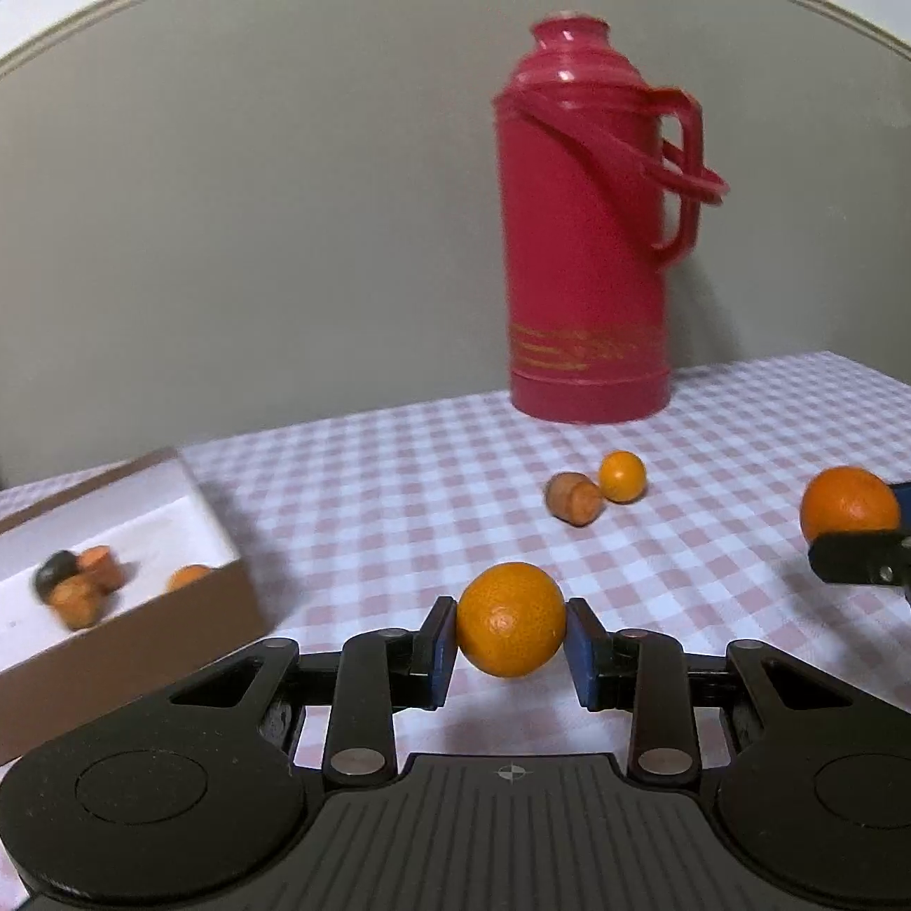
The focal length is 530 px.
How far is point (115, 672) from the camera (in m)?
0.176
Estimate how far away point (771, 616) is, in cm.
22.3
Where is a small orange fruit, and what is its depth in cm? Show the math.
Location: (623, 478)
Opposite edges: (622, 450), (622, 502)
Size in the image = 502 - 450 = 52 px
Actual size ≈ 3.2 cm
Distance from the camera = focal length * actual size / size in the image = 530 * 3.2 / 52 = 32.6 cm
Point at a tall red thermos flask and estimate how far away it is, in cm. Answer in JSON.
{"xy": [580, 150], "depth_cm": 33.2}
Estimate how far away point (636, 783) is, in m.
0.059
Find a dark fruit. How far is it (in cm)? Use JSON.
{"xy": [66, 570], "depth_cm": 23.4}
